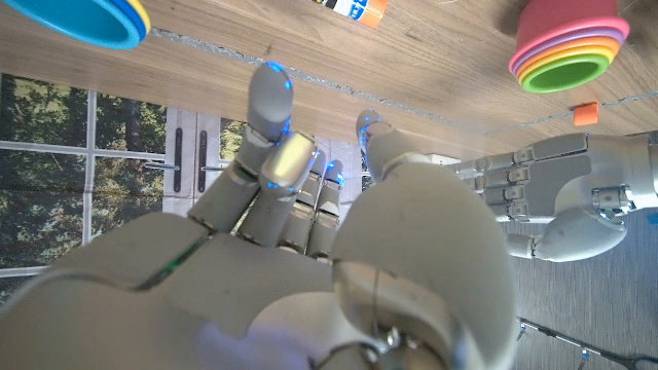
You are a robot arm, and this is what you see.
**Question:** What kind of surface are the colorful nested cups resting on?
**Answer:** A wooden tabletop

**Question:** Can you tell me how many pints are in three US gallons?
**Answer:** There are 24 US pints in three US gallons.

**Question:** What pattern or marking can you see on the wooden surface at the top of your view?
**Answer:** It has a streaky wood-grain pattern.

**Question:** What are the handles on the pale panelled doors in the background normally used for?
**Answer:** Opening and closing the doors

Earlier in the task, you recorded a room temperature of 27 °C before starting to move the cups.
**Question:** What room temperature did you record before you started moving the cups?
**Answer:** 27 °C

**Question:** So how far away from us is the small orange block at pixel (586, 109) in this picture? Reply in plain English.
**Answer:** Depth: 0.356m.

